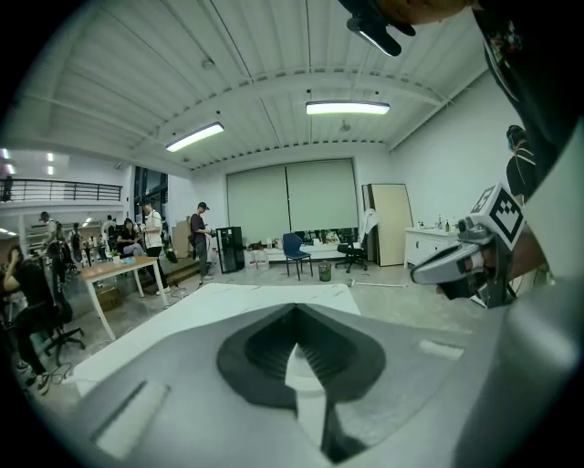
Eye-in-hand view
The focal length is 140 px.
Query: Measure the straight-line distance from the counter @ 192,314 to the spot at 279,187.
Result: roughly 3.50 m
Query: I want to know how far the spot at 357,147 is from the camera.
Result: roughly 2.93 m
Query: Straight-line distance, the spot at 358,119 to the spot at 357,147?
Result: roughly 0.98 m
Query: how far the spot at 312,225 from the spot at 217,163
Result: roughly 3.27 m
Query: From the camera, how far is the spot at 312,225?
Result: roughly 3.51 m
